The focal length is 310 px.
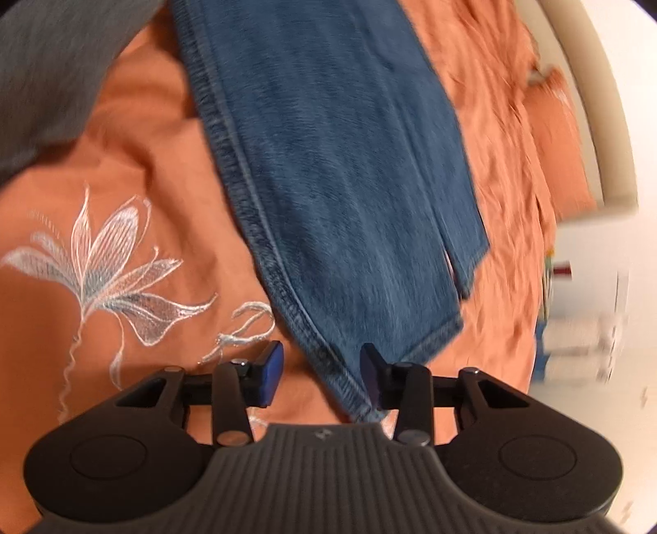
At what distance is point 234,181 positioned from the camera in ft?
0.48

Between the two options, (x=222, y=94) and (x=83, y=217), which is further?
(x=222, y=94)

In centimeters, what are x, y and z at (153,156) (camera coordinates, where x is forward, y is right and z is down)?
(11.8, -8.0, -5.5)

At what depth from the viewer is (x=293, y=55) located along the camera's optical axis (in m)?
0.18

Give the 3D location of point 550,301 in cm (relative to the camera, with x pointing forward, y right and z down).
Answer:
(148.3, 136.3, 15.6)

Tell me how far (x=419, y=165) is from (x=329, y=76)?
139 mm

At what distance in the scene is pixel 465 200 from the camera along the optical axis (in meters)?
0.39

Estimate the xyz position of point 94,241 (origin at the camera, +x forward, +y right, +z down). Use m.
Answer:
(0.101, -0.097, -0.014)

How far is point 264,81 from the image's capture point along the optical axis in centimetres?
16.1

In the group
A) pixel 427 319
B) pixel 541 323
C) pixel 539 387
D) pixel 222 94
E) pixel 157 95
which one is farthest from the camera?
pixel 539 387

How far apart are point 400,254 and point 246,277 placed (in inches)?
5.46

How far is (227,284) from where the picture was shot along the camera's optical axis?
0.14m

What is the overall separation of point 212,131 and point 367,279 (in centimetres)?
13.8

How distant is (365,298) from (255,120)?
13.5 centimetres

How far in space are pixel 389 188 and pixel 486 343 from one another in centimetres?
32.0

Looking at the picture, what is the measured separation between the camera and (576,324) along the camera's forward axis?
134.0 cm

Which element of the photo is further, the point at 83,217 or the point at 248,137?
the point at 248,137

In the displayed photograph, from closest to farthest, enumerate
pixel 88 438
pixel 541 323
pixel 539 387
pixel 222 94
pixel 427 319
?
1. pixel 88 438
2. pixel 222 94
3. pixel 427 319
4. pixel 541 323
5. pixel 539 387

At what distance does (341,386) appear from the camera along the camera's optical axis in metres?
0.19

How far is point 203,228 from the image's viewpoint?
5.33 inches

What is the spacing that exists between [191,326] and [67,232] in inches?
2.84

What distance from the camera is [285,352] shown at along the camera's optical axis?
6.76 inches

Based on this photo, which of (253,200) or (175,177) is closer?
(175,177)
